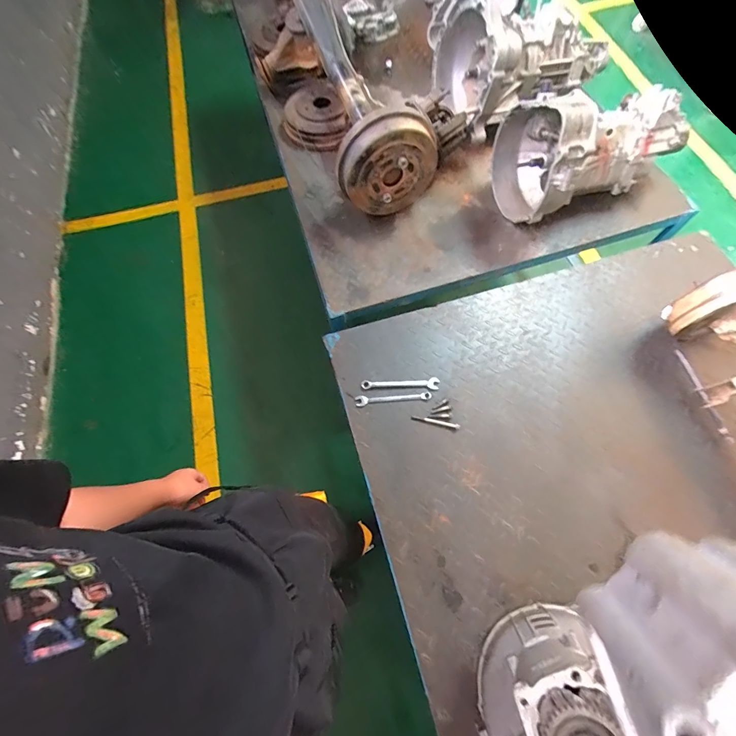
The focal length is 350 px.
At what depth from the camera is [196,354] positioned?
5.410 feet

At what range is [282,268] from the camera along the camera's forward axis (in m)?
1.701

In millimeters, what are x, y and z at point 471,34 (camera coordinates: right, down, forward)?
(296, -958, 1006)

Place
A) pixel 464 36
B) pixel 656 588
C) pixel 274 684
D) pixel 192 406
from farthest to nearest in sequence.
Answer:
pixel 192 406, pixel 464 36, pixel 274 684, pixel 656 588

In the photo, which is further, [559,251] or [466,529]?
[559,251]

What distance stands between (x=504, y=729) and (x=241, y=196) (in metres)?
2.248

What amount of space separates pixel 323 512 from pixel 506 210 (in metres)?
0.963

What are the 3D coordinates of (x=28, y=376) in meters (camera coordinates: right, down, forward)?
(-1.439, 0.038, 1.485)

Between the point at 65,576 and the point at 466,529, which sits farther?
the point at 466,529

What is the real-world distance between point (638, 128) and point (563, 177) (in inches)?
10.75

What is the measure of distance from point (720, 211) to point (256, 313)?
244.9 cm

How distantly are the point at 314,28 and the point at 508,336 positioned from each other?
1.080m

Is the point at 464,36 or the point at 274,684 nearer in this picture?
the point at 274,684

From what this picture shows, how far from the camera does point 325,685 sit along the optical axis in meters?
0.443

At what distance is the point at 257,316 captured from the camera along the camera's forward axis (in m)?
1.745

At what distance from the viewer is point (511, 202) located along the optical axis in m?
1.031

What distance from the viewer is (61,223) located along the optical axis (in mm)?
1804

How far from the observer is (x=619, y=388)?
0.815 meters

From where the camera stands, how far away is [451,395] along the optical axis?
816 mm

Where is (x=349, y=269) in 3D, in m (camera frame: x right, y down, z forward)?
(-0.050, -0.270, 0.964)

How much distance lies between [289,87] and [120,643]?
147.4cm

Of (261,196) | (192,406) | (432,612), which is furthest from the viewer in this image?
(261,196)

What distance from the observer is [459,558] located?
694 millimetres
